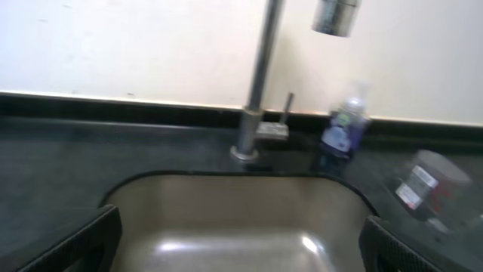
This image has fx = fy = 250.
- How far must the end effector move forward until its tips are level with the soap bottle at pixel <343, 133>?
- approx. 37.3 cm
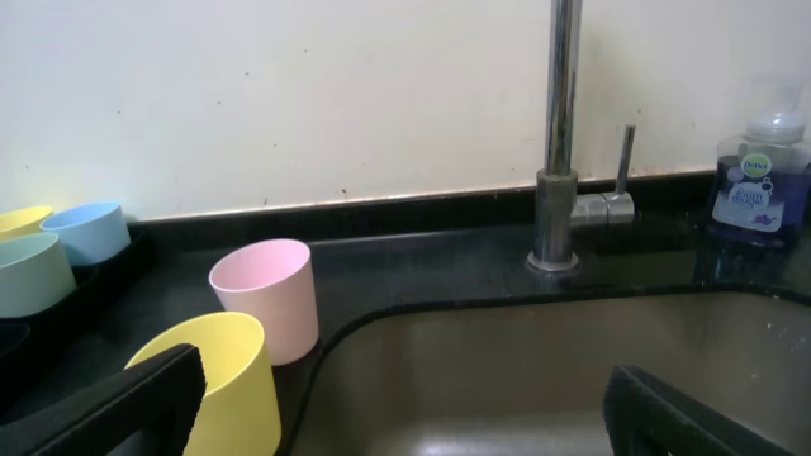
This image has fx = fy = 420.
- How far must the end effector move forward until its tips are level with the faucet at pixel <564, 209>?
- approx. 28.0 cm
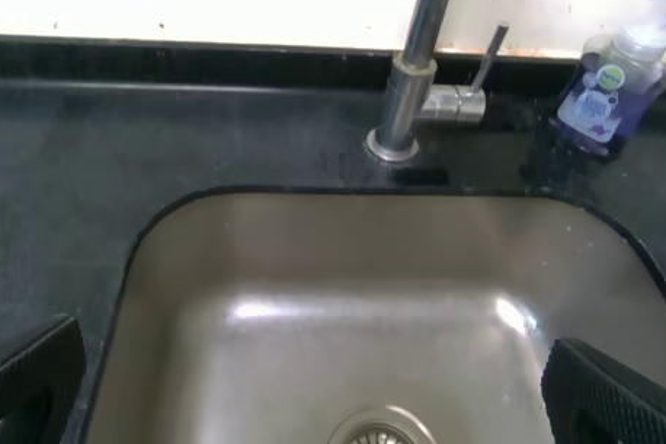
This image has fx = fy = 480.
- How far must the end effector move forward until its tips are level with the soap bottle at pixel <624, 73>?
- approx. 34.9 cm
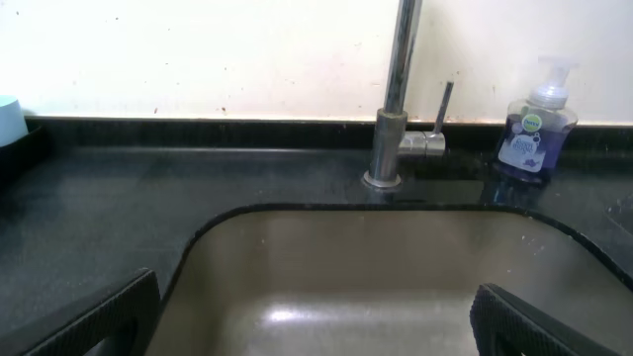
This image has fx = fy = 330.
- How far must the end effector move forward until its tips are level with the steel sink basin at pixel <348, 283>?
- approx. 26.4 cm
